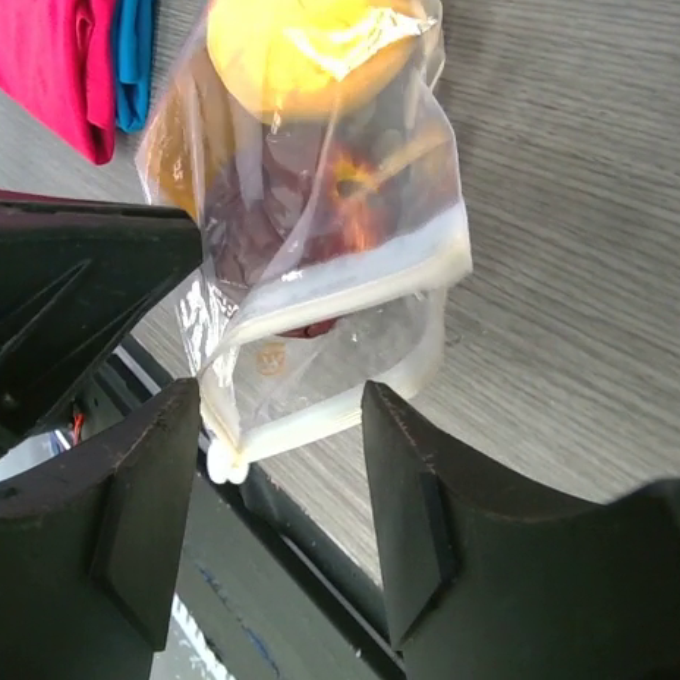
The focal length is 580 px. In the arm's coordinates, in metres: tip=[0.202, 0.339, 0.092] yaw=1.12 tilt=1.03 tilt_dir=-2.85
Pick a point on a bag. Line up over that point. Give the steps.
Bag: at (301, 137)
Where the gripper would land: (356, 376)
Error right in the image ≈ -0.017 m
Error up in the image ≈ 0.068 m
Image right, in the arm's axes = (cos(yaw), sin(yaw)) = (cos(1.12), sin(1.12)) = (0.436, 0.900)
Image up, in the arm's axes = (-sin(yaw), cos(yaw)) = (-0.900, 0.436)
Move = error right · image right + error up · image up = -0.017 · (0.436, 0.900) + 0.068 · (-0.900, 0.436) = (-0.069, 0.014) m
Target = tip + move = (0.202, 0.339) + (-0.069, 0.014) = (0.133, 0.353) m
Distance to move = √((-0.069)² + 0.014²) = 0.070 m
Already lined up (within 0.02 m)? 0.070 ≥ 0.02, so no
